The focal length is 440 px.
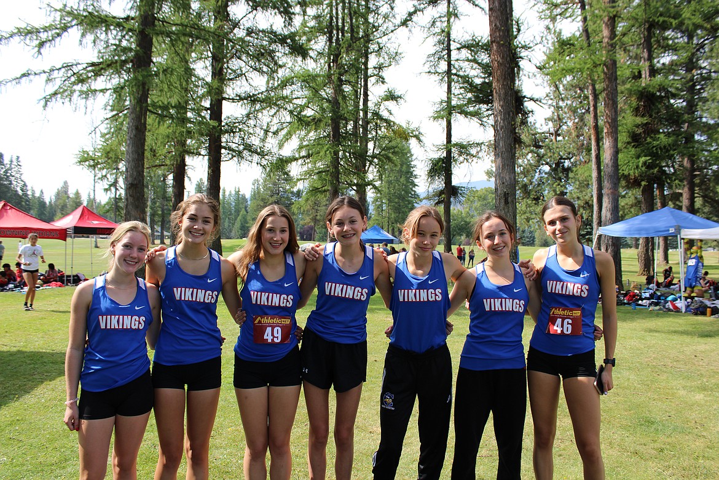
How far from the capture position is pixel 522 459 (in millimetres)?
3775

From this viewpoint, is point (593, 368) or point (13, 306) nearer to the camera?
point (593, 368)

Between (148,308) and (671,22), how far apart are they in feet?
69.6

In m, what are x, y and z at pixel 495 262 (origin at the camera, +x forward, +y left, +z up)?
(3.12, -0.97, -0.16)

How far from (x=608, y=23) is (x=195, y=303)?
17.4 metres

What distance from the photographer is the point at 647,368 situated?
6441mm

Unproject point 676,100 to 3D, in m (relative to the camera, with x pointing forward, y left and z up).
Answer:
(21.73, -15.69, 6.89)

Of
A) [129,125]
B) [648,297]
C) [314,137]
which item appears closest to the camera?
[129,125]

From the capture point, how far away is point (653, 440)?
13.4 feet

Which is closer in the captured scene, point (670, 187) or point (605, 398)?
point (605, 398)

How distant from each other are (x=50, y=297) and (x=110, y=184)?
400cm

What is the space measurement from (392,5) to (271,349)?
69.0 ft

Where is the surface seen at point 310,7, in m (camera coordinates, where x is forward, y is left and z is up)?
(14.71, 1.64, 7.80)

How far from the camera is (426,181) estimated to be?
23953mm

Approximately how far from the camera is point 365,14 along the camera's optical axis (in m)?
19.6

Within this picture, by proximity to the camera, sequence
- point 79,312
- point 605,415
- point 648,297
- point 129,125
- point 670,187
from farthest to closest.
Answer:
point 670,187, point 648,297, point 129,125, point 605,415, point 79,312

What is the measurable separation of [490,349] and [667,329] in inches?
348

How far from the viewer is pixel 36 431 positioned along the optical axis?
4.14 m

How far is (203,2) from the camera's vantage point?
11.2 metres

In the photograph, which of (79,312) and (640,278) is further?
(640,278)

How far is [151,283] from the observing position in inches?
113

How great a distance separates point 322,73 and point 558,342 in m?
14.2

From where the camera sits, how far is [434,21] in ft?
69.2
